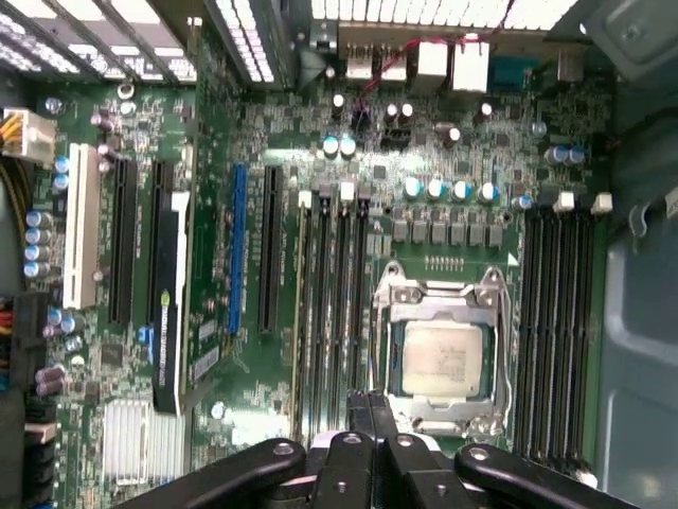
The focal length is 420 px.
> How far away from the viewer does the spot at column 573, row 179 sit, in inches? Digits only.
9.2
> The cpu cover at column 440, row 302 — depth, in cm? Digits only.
22.8
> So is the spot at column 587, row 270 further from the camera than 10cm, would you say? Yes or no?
yes
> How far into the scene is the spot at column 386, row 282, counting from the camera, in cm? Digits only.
23.2
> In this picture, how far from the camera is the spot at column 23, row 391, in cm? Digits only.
21.7
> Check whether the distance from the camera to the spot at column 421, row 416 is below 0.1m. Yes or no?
no
